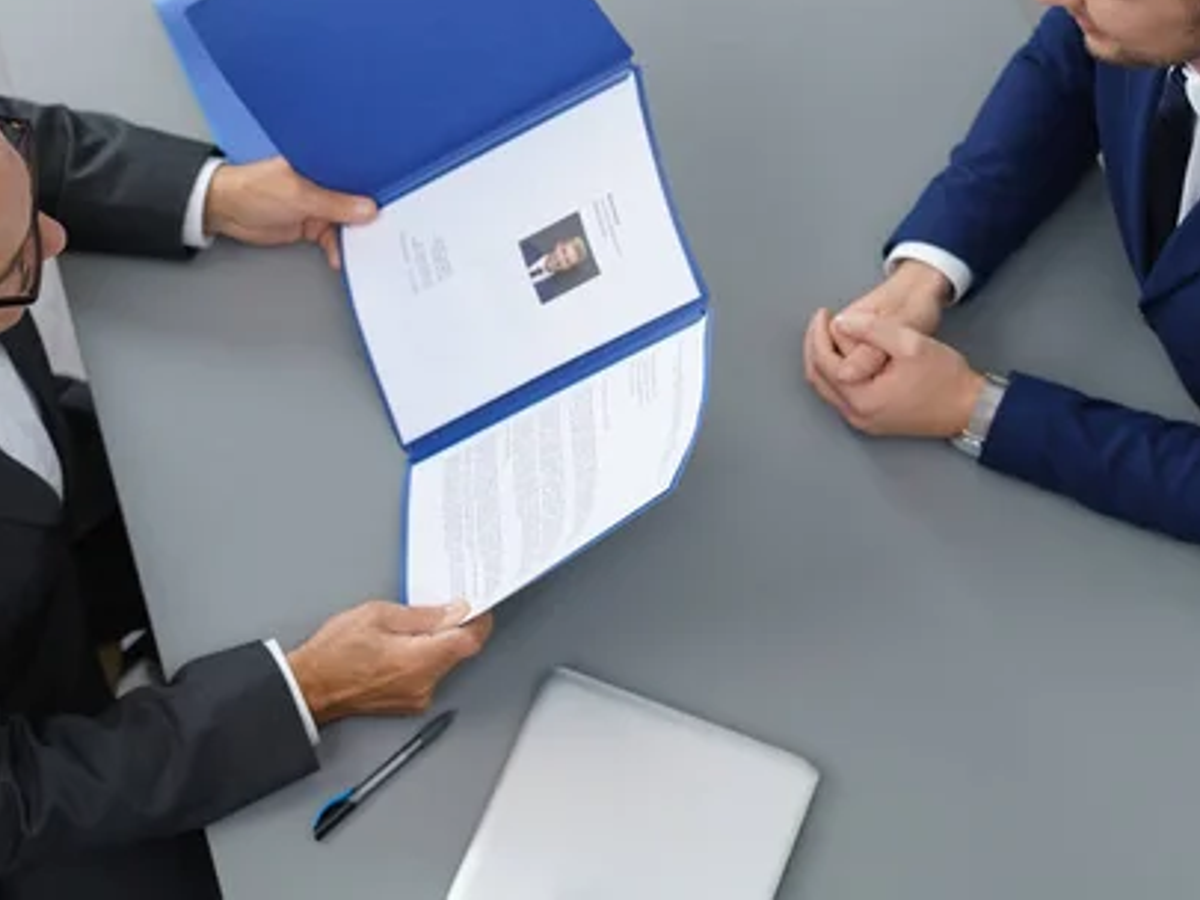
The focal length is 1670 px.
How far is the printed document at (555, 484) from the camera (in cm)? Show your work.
Opposite edges: (406, 601), (704, 316)
True size across the line of sight ≈ 32.8 cm
Size in pixels = √((704 - 406)² + (601 - 316)²) = 412 px
Depth = focal length · true size / size in pixels = 1670 · 32.8 / 412 = 133.0 cm
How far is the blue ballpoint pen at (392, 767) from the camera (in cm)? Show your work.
Opposite edges: (312, 833), (452, 710)
True size across the line of sight ≈ 14.2 cm
Size in pixels = √((452 - 312)² + (833 - 710)²) = 186 px
Depth = focal length · true size / size in pixels = 1670 · 14.2 / 186 = 127.5 cm
